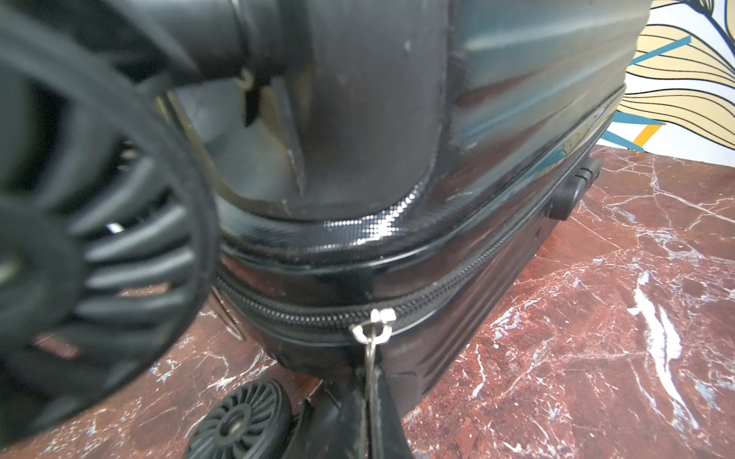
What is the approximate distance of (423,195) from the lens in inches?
2.91

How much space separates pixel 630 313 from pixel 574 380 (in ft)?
0.279

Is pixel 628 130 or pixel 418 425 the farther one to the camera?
pixel 628 130

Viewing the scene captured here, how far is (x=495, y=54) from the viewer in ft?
0.226

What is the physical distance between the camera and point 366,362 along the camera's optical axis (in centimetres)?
8.5

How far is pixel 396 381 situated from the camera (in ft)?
0.353

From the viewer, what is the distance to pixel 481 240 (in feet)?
0.337

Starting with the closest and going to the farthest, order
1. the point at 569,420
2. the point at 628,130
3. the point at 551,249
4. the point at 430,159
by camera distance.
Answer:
the point at 430,159, the point at 569,420, the point at 551,249, the point at 628,130

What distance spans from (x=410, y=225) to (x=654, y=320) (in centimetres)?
25.1

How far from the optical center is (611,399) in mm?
160

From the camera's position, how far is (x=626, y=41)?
0.189 meters

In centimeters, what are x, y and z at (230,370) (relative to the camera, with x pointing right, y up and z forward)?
(-10.6, -10.4, 20.1)

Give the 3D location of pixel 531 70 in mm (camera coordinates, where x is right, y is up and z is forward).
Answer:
(56, 50, 87)

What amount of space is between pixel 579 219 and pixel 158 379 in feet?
1.448

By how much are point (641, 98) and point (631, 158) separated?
10.9cm

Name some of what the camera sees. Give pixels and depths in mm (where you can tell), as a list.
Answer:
- zipper track (458, 290): 105 mm
- nearby wheel (238, 425)

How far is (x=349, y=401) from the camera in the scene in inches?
2.88

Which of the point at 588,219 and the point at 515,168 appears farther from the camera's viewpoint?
the point at 588,219
